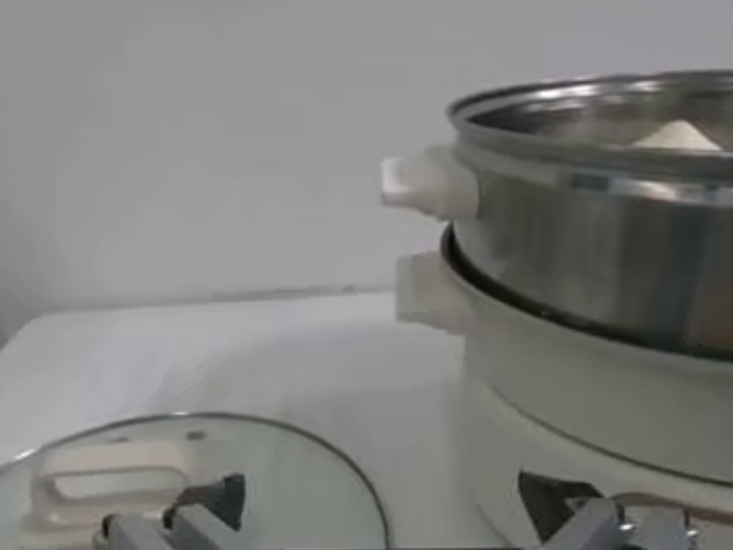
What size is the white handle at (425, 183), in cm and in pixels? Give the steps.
Real size ≈ 4.6 cm
Endpoints: (382, 183), (475, 183)
Size in the image = 475 − 382 = 93 px
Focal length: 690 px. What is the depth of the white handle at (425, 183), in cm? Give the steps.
Depth = focal length × real size ÷ size in the image = 690 × 4.6 ÷ 93 = 34.1 cm
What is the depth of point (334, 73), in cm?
64.7
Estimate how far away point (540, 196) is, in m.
0.275
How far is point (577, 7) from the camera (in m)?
0.623
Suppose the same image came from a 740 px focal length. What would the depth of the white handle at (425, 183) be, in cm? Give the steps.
Depth = focal length × real size ÷ size in the image = 740 × 4.6 ÷ 93 = 36.6 cm
